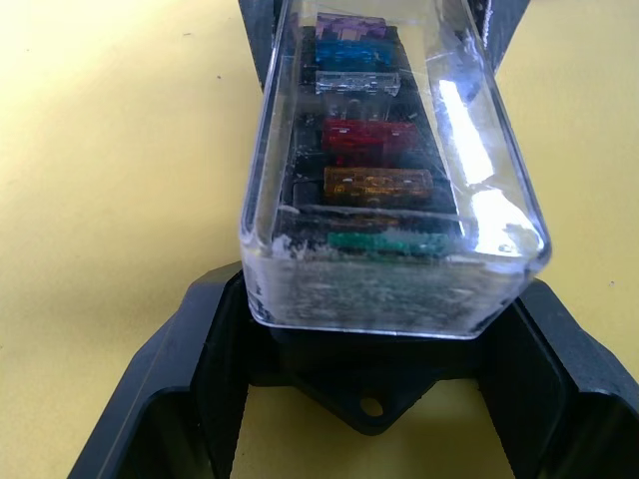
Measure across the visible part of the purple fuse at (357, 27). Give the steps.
True size ≈ 1.6 cm
Edge pixels: (315, 26), (384, 28)
Apparent size = sqrt((384 - 315)^2 + (28 - 26)^2) = 69 px
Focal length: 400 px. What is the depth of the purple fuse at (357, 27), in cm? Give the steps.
Depth = focal length * true size / apparent size = 400 * 1.6 / 69 = 9.3 cm
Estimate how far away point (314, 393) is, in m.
0.081
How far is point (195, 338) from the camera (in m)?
0.064
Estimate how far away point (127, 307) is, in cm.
10.5
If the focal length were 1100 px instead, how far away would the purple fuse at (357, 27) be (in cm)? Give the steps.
Depth = focal length * true size / apparent size = 1100 * 1.6 / 69 = 25.5 cm
